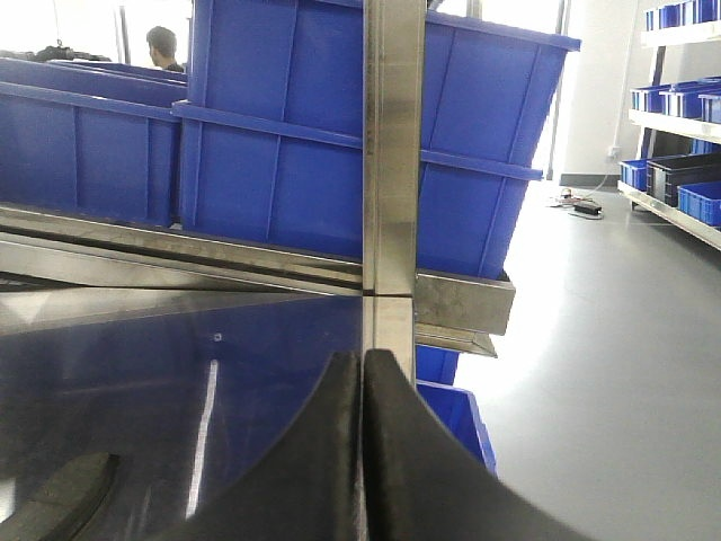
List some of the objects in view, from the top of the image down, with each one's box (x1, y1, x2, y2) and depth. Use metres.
1. metal post: [363, 0, 426, 380]; 0.593 m
2. blue plastic bin: [188, 0, 580, 166]; 0.700 m
3. blue plastic bin: [0, 62, 180, 225]; 0.775 m
4. blue plastic bin: [173, 103, 542, 280]; 0.746 m
5. blue plastic bin: [417, 381, 496, 475]; 1.289 m

